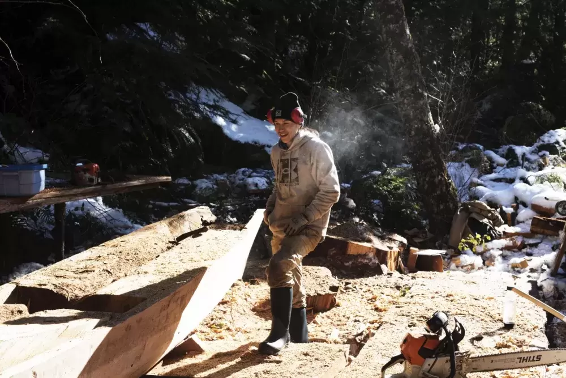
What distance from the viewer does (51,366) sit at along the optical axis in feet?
7.98

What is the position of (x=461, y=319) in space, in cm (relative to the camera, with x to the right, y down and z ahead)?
(158, 116, 465)

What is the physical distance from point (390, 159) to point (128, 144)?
6.08 meters

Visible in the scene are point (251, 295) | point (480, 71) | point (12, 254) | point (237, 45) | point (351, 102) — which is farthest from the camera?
point (480, 71)

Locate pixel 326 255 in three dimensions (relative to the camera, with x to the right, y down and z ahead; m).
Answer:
(0.61, 0.92, 7.27)

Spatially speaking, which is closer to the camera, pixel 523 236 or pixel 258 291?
pixel 258 291

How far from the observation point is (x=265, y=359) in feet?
12.5

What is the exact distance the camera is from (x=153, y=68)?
7926 millimetres

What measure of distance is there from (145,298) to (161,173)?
6093 millimetres

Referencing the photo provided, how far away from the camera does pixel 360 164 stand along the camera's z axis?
458 inches

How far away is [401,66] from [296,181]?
5376 millimetres

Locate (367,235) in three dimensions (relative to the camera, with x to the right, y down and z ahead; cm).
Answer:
(121, 67, 754)

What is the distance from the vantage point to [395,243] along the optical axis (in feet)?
25.2

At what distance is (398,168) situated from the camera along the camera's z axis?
10727 mm

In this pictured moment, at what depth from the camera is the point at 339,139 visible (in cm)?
1123

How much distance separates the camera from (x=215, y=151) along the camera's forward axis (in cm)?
1188

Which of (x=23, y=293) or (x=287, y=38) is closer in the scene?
(x=23, y=293)

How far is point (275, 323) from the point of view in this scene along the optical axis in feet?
13.4

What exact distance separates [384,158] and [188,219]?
21.9 feet

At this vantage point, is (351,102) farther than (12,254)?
Yes

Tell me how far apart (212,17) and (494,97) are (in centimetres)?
878

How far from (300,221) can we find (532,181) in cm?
706

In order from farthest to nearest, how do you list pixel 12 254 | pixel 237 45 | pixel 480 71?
1. pixel 480 71
2. pixel 237 45
3. pixel 12 254
